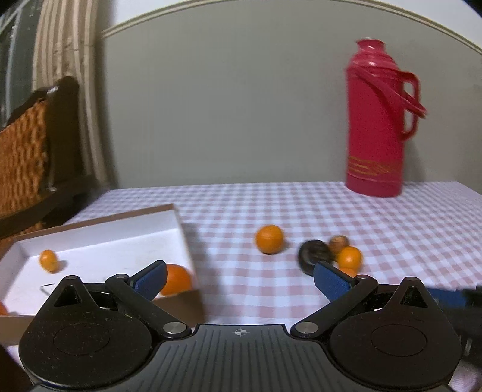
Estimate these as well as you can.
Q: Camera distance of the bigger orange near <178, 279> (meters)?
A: Approximately 0.201 meters.
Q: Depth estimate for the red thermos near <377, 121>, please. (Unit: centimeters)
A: Approximately 37.9 centimeters.
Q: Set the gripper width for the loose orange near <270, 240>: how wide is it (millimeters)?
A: Approximately 39 millimeters.
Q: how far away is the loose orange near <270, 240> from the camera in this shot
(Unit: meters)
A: Approximately 0.273 meters.
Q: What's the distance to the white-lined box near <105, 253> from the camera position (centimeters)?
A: Approximately 29.2 centimeters.
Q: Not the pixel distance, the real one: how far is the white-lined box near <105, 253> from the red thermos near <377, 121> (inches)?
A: Approximately 21.8 inches.
